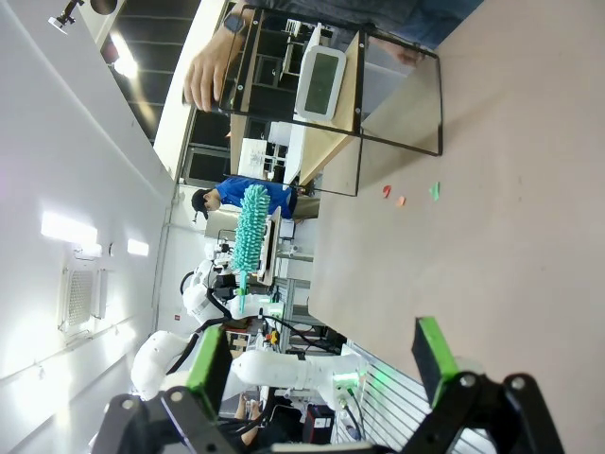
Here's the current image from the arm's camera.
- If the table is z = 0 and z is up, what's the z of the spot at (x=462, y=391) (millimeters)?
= 238
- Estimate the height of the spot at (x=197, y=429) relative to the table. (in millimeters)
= 312
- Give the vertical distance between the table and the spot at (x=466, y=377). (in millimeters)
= 232
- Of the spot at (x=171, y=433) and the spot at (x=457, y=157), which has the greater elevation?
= spot at (x=171, y=433)
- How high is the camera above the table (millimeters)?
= 307
